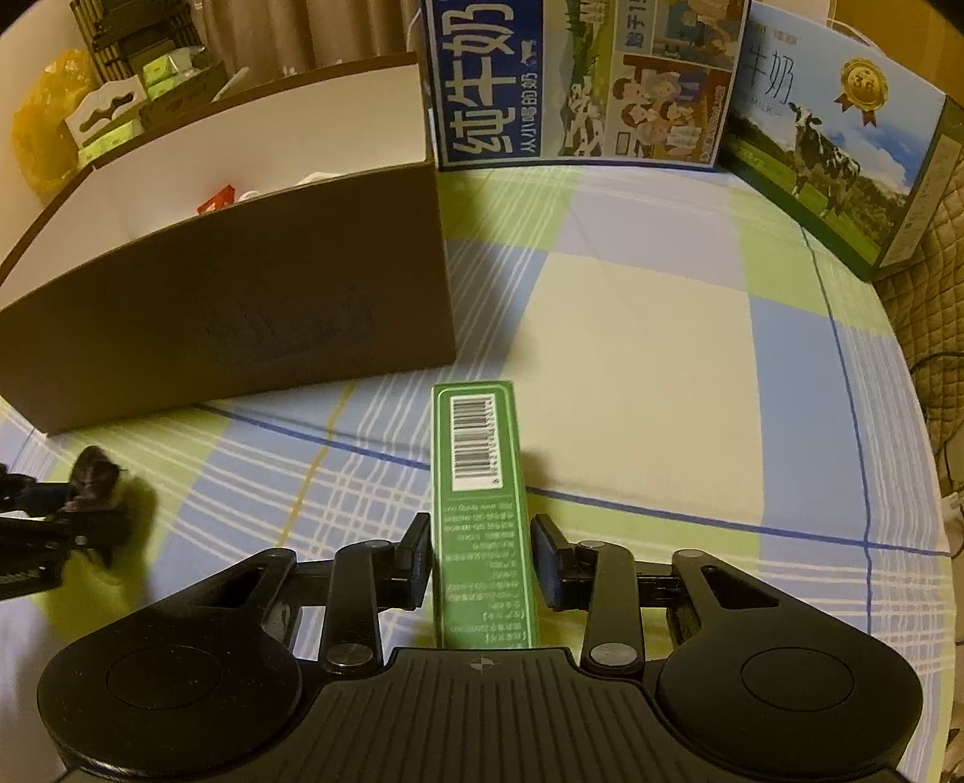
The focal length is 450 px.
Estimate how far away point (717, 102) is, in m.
0.300
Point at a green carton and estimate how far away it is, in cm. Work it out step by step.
Pixel: (482, 506)
Opposite edges: (431, 519), (527, 512)
Apparent size = √((527 - 431)² + (519 - 512)²) = 96 px
True size ≈ 2.7 cm
Depth = focal length × true size / apparent size = 450 × 2.7 / 96 = 12.7 cm
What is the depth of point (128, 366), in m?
0.195
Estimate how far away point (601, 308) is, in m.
0.264
